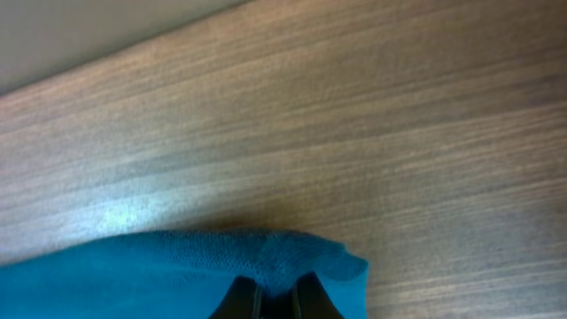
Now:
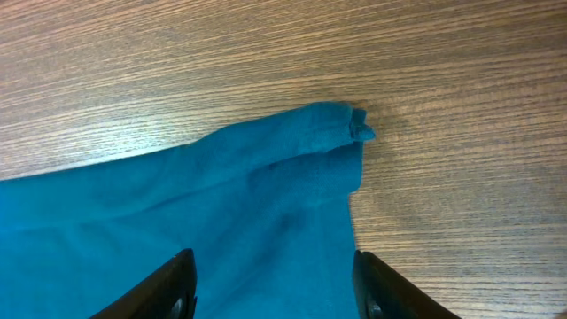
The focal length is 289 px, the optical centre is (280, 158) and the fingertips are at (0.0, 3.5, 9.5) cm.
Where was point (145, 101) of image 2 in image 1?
[146, 179]
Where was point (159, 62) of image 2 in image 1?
[158, 143]
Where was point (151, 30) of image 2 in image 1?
[149, 116]
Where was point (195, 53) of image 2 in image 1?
[192, 133]
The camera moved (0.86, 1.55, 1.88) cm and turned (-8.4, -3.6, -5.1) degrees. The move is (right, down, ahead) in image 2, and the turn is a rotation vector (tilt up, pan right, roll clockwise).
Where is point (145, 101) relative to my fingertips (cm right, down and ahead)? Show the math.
Same point in image 1: (146, 179)
Lens distortion: small
Corrected for the turn = (146, 179) rotated by (8.4, 3.6, 5.1) degrees = (168, 126)
Parallax in y = 126 - 101 = 25 px
Pixels from centre = 126 - 158 = -32 px
Depth = (focal length * move down - pixels from centre * move ahead) / parallax = (289 * 1.55 - (-32) * 1.88) / 25 = (447.95 - (-60.16)) / 25 = 508.11 / 25 = 20.3 cm
Right of the camera = (x - centre x) * depth / focal length = (145 - 280) * 20.3 / 289 = -9.5 cm
Down from the camera = (y - centre y) * depth / focal length = (101 - 158) * 20.3 / 289 = -4.0 cm
From the fingertips = (right, down, depth) - fingertips = (-9.5, -4.0, 20.3) - (0.0, 3.5, 9.5) = (-9.5, -7.5, 10.8) cm
Between the fingers? no
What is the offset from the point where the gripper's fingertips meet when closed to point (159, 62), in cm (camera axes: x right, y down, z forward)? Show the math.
Same point in image 1: (158, 143)
Lens distortion: small
Corrected for the turn = (158, 143) rotated by (8.4, 3.6, 5.1) degrees = (180, 91)
Parallax in y = 91 - 62 = 29 px
Pixels from centre = 91 - 158 = -67 px
Depth = (focal length * move down - pixels from centre * move ahead) / parallax = (289 * 1.55 - (-67) * 1.88) / 29 = (447.95 - (-125.96)) / 29 = 573.91 / 29 = 19.8 cm
Right of the camera ~ -8.4 cm
Down from the camera ~ -6.7 cm
From the fingertips = (right, down, depth) - fingertips = (-8.4, -6.7, 19.8) - (0.0, 3.5, 9.5) = (-8.4, -10.2, 10.3) cm
Between the fingers? no
